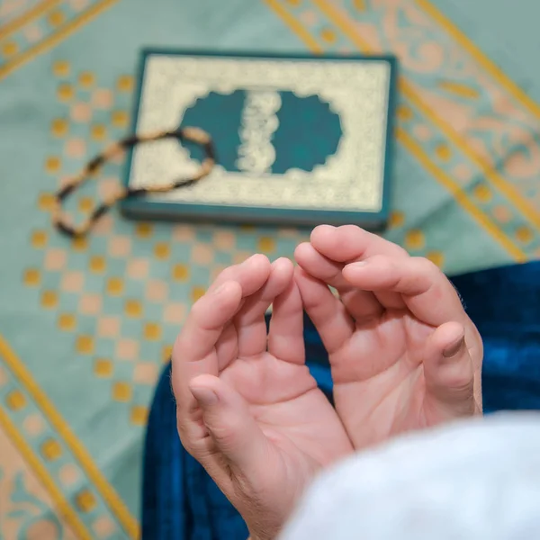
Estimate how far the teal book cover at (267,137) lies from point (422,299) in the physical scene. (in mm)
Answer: 277
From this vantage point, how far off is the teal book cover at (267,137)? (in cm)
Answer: 72.3
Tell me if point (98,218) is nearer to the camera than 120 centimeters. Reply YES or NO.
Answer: YES
